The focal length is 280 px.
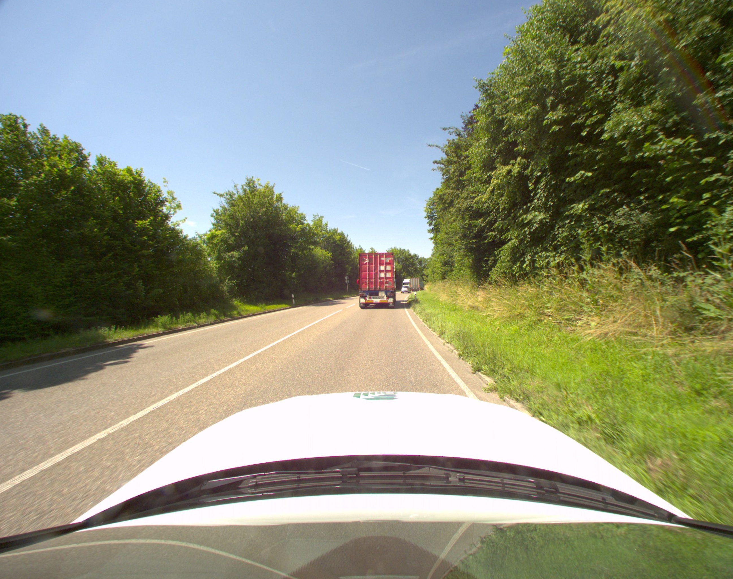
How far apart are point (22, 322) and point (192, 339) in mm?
5013

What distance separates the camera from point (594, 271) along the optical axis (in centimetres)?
588

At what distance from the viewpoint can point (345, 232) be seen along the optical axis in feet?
179

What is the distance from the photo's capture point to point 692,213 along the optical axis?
4.56 metres

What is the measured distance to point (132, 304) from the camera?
12.1 meters

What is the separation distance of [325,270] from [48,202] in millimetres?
34944

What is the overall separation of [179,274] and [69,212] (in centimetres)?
469

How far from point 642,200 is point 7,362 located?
13.4m

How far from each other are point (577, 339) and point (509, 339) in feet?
4.46

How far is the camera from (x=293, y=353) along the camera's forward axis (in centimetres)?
611

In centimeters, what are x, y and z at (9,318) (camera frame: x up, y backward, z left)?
(-82, -810, 1028)

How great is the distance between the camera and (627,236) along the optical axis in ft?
19.8

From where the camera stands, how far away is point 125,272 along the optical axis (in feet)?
36.0

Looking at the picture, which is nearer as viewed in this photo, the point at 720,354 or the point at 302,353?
the point at 720,354

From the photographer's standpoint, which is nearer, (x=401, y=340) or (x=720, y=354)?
(x=720, y=354)

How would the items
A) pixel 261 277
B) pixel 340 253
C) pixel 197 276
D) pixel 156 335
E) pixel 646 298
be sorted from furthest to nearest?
pixel 340 253
pixel 261 277
pixel 197 276
pixel 156 335
pixel 646 298

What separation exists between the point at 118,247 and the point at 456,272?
819 inches

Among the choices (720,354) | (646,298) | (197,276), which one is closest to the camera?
(720,354)

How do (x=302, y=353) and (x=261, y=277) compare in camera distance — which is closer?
(x=302, y=353)

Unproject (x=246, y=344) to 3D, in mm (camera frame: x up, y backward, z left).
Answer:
(-1402, -7099, 3073)

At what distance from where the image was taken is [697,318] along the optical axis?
158 inches

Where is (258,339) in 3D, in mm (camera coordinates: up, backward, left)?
(-1390, -7755, 3020)

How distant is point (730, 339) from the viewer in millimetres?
3538
